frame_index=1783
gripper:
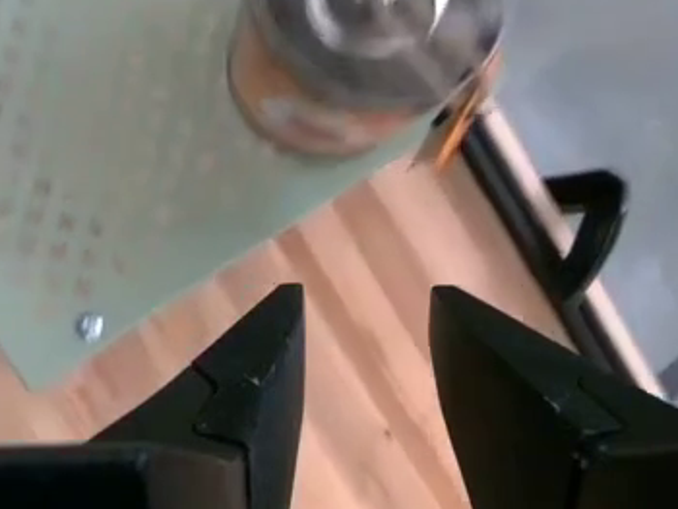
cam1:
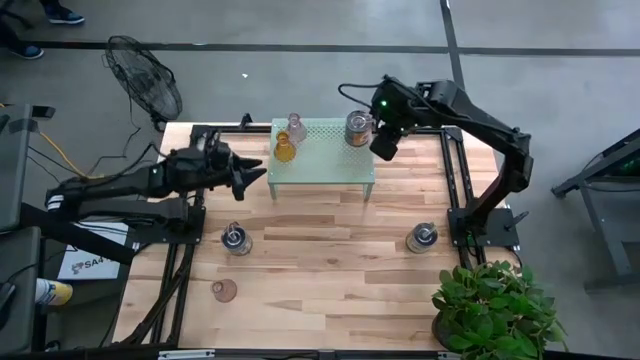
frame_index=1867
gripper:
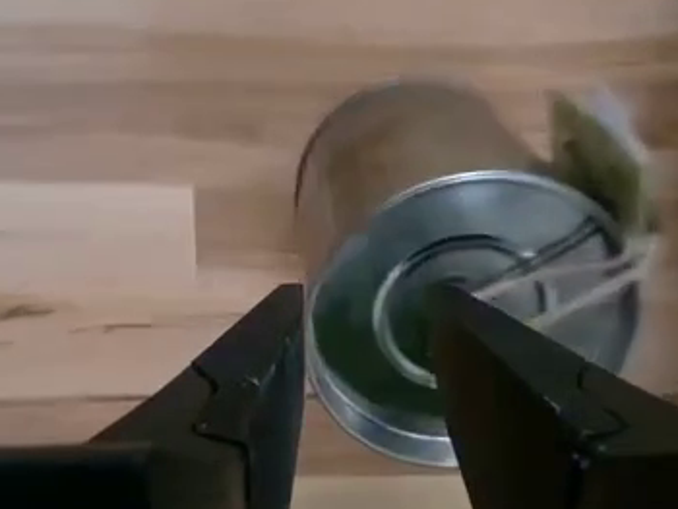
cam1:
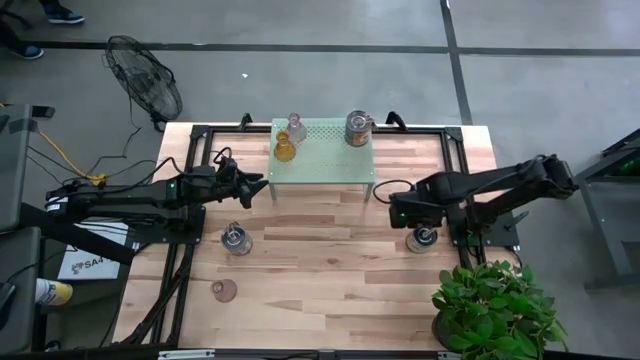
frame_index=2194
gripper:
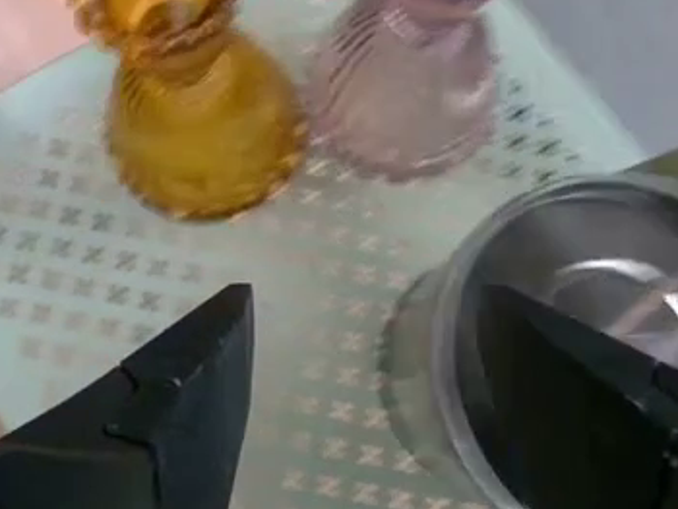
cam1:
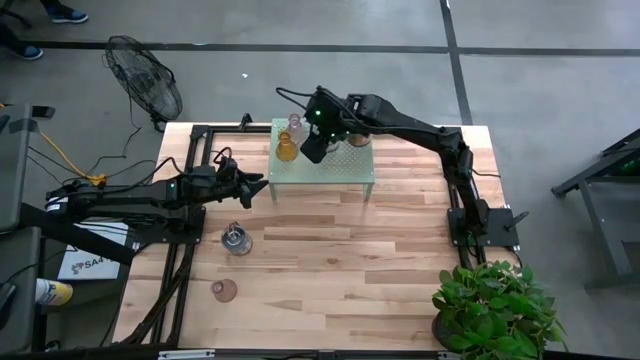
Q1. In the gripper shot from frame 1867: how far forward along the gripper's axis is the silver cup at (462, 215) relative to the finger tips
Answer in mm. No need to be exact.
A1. 23 mm

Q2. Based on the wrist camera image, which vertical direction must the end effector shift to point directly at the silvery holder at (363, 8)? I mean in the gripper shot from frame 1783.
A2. up

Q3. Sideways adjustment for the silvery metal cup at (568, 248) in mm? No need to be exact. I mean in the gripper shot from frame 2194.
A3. right by 40 mm

